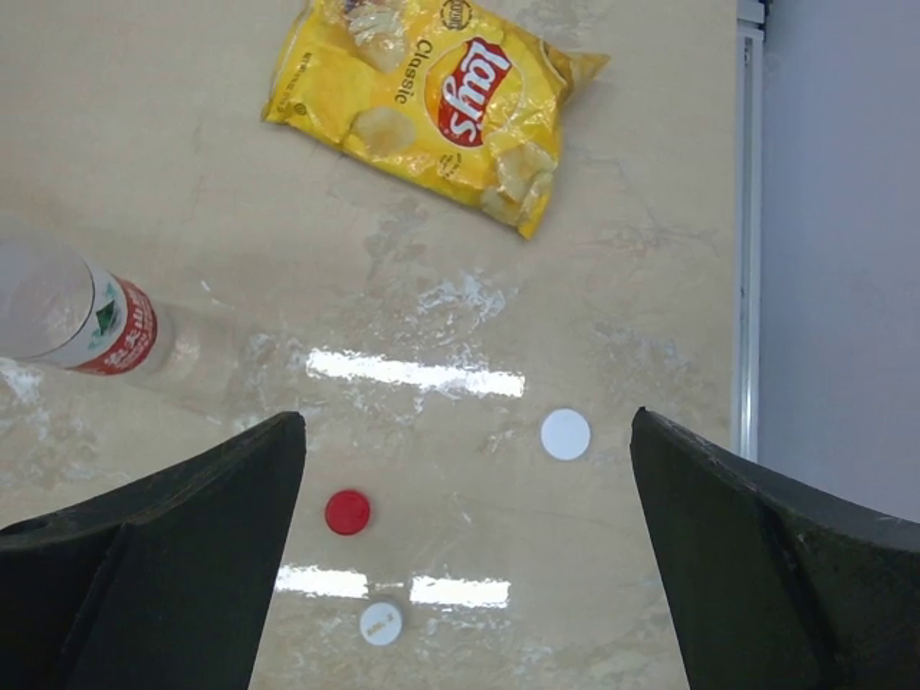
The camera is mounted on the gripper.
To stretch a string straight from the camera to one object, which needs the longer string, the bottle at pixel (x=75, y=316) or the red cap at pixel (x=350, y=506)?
the red cap
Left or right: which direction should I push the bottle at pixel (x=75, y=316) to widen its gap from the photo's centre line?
left
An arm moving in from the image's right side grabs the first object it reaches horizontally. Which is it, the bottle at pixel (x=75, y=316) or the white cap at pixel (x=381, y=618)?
the white cap
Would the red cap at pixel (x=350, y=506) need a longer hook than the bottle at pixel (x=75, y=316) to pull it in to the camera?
yes
